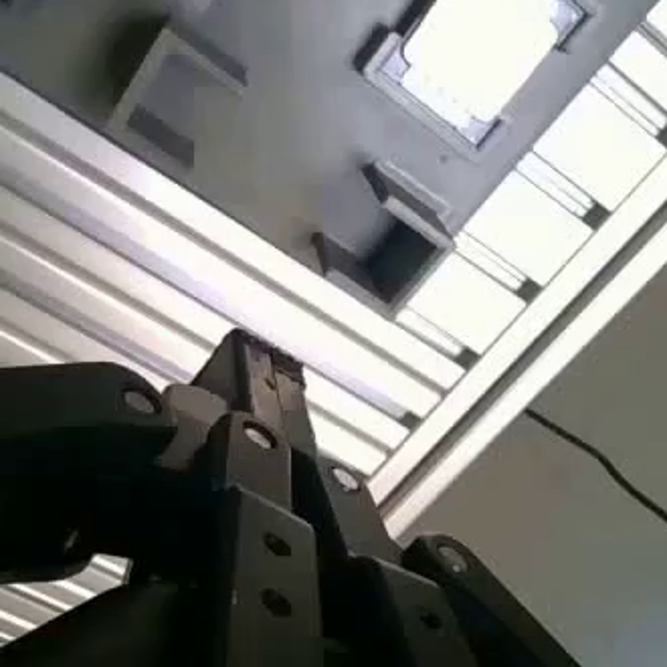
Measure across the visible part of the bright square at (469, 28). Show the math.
Physical size ≈ 4.2 cm
Edges: (435, 2), (528, 75)
Size in pixels = √((528 - 435)² + (75 - 2)²) = 118 px
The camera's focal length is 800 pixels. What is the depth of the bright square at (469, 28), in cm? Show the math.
Distance = focal length · physical size / size in pixels = 800 · 4.2 / 118 = 28.5 cm
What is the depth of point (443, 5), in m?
0.27
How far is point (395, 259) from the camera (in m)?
0.31
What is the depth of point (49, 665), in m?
0.07
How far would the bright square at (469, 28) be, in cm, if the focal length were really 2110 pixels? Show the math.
Distance = focal length · physical size / size in pixels = 2110 · 4.2 / 118 = 75.1 cm
